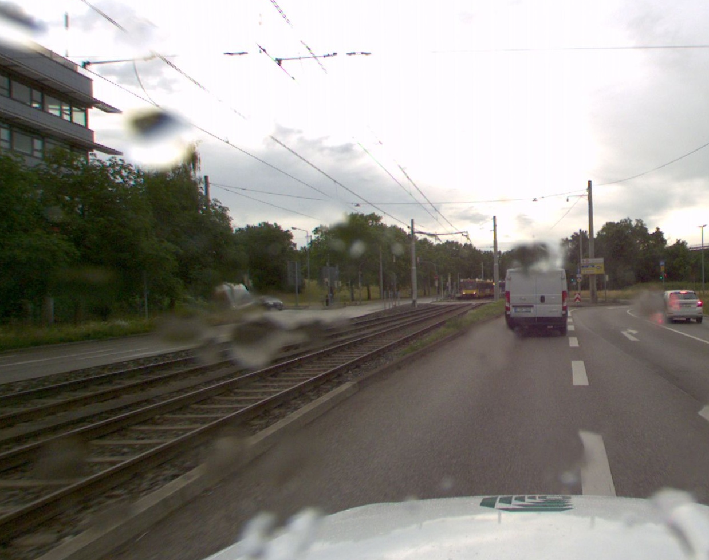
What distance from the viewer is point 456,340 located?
54.4ft

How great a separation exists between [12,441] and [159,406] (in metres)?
1.74

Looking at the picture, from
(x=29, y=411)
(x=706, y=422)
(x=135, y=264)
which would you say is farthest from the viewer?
(x=135, y=264)

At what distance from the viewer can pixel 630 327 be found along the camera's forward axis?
20.1 m

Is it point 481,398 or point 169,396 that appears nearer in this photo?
point 481,398

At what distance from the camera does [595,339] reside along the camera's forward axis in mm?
15406

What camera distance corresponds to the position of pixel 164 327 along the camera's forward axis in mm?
35383

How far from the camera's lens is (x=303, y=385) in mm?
9821

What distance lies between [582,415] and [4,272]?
88.7ft

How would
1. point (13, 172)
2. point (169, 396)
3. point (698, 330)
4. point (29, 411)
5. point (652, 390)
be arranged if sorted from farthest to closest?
1. point (13, 172)
2. point (698, 330)
3. point (169, 396)
4. point (29, 411)
5. point (652, 390)

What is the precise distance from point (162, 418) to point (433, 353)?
6759mm

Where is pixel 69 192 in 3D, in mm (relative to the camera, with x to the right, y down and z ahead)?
(-14533, -4653, 36184)

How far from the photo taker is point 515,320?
1656 cm

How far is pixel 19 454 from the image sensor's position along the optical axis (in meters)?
6.82

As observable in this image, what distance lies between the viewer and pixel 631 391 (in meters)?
7.38

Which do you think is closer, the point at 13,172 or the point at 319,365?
the point at 319,365

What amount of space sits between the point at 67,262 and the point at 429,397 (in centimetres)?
2987

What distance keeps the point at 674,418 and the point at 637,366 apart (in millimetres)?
4176

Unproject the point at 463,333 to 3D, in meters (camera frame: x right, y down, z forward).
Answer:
(3.80, 1.84, 18.89)

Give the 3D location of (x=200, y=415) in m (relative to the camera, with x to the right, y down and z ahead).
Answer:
(-1.98, 1.87, 8.72)

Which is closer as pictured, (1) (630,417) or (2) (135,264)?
(1) (630,417)

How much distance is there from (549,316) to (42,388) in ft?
39.5

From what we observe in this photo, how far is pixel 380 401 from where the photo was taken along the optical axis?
25.8 ft
